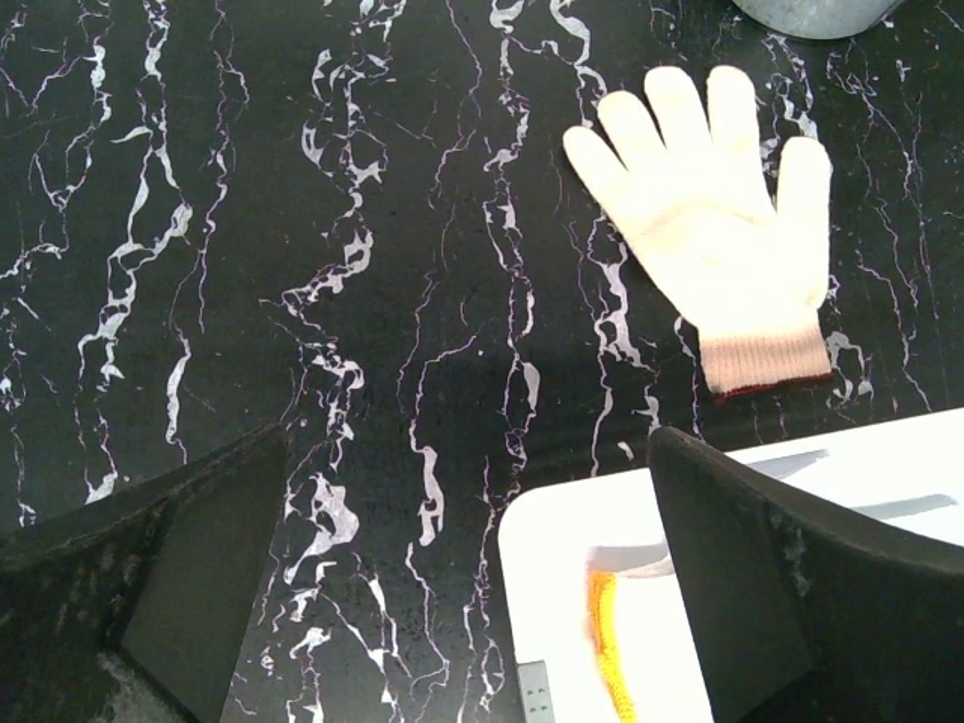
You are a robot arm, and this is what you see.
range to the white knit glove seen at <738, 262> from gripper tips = 25.5 centimetres
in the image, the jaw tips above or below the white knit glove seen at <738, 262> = below
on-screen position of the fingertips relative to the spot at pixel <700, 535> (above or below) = above
